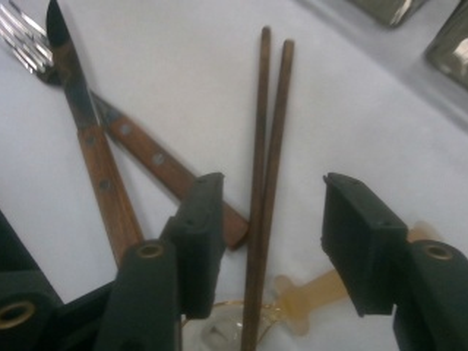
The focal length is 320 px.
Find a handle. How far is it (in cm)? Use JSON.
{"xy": [123, 230], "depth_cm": 15.4}
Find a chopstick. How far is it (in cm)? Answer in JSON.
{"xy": [263, 174], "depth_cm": 17.5}
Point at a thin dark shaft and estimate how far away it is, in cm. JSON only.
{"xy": [285, 82], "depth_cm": 19.4}
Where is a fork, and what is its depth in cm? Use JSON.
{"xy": [18, 29], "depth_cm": 19.6}
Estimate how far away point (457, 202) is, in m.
0.169
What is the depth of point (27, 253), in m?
0.162
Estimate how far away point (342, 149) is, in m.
0.180
